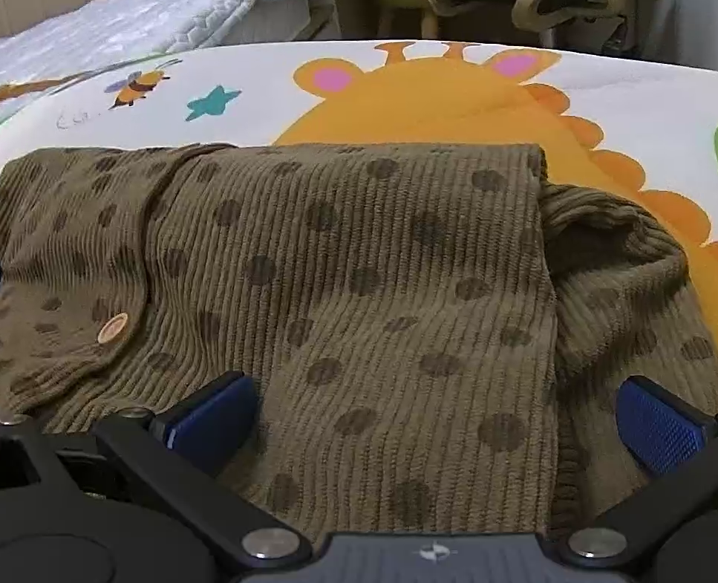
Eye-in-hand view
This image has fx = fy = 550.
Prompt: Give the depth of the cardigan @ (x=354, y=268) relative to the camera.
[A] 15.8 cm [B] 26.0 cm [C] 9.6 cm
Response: [A] 15.8 cm

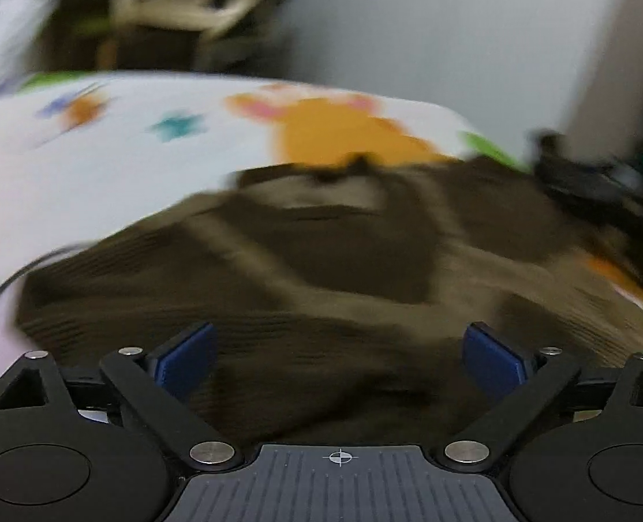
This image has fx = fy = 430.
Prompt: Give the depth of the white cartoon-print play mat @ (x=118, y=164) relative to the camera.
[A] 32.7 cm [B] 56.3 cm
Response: [A] 32.7 cm

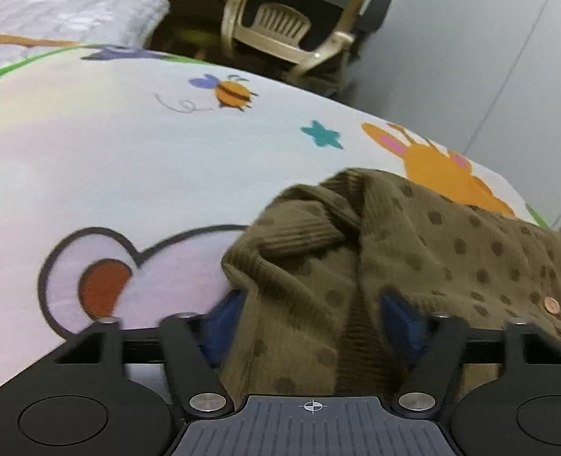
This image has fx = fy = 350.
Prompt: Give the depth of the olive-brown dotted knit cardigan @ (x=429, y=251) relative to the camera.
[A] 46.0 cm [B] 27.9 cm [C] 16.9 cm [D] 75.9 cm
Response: [C] 16.9 cm

